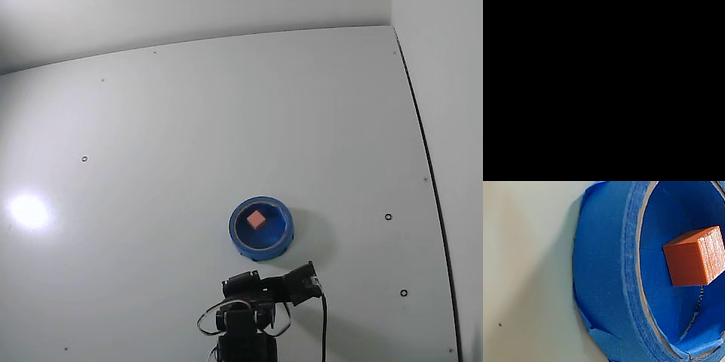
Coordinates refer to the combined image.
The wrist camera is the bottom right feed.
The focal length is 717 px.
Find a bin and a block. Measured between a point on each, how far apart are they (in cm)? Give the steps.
Bin: pixel (608, 244), depth ≈ 16.1 cm
Block: pixel (696, 256), depth ≈ 17.9 cm
Offset across the image ≈ 2.5 cm
Depth offset = 17.9 - 16.1 = 1.8 cm
Distance = sqrt(offset across the image^2 + depth offset^2) = sqrt(2.5^2 + 1.8^2) = 3.1 cm
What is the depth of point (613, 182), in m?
0.168
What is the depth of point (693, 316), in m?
0.191
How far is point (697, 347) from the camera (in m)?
0.183
